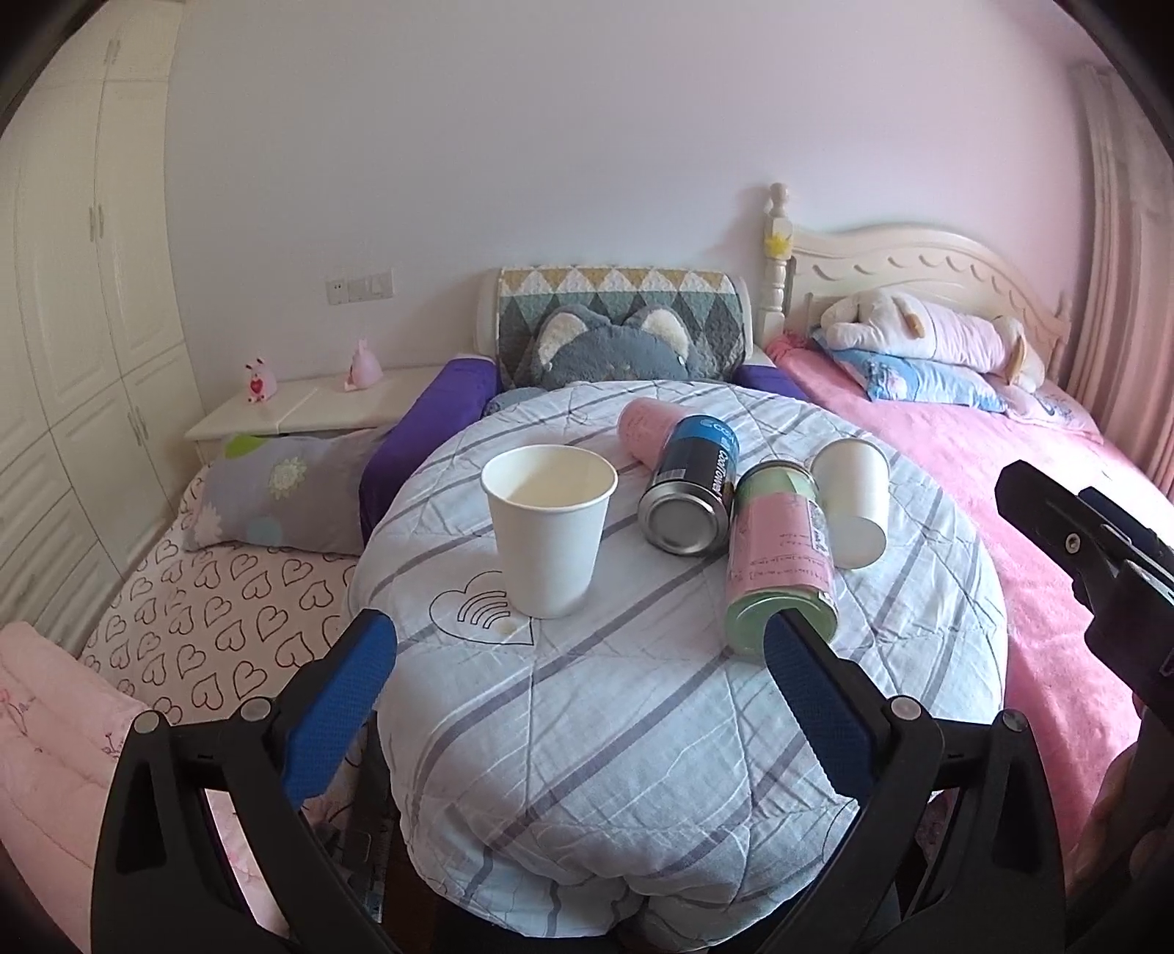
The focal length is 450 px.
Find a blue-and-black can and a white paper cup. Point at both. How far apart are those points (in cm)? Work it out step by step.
Blue-and-black can: pixel (690, 494), depth ~ 29.5 cm
White paper cup: pixel (549, 530), depth ~ 22.8 cm
Difference in the image plane ~ 9.1 cm
Depth difference = 29.5 - 22.8 = 6.7 cm
Total distance = sqrt(difference in the image plane**2 + depth difference**2) = sqrt(9.1**2 + 6.7**2) = 11.3 cm
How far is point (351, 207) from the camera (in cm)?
112.6
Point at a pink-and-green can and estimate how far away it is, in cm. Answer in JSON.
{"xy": [780, 552], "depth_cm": 23.0}
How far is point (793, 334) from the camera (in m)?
1.285
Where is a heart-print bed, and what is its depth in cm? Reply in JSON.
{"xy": [206, 617], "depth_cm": 74.0}
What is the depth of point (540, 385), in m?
1.091
